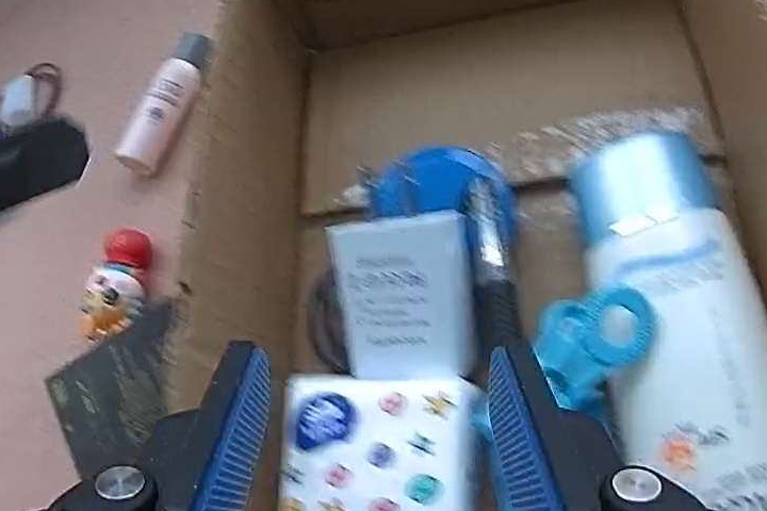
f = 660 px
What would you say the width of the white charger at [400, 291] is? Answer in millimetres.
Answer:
37
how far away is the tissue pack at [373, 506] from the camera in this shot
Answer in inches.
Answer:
6.3
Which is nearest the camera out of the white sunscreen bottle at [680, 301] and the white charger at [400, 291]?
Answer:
white sunscreen bottle
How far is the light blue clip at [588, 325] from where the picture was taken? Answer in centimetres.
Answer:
16.0
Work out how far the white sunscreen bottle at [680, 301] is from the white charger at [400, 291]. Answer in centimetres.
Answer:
7.6
